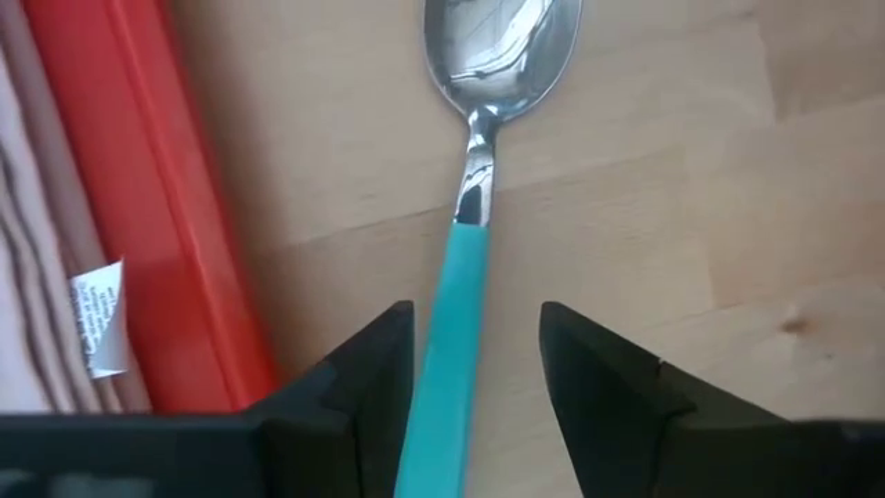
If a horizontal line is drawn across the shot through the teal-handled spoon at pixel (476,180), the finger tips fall below it.
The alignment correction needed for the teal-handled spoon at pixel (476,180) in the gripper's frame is 1 mm left and 31 mm up.
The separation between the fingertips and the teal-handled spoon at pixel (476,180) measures 38 mm.
